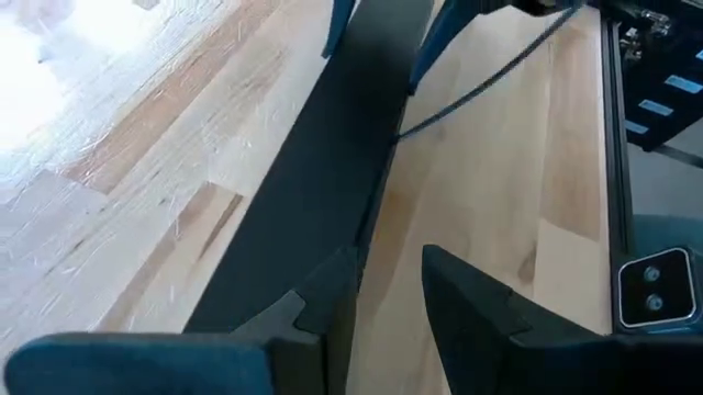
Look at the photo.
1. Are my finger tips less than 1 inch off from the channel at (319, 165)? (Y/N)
N
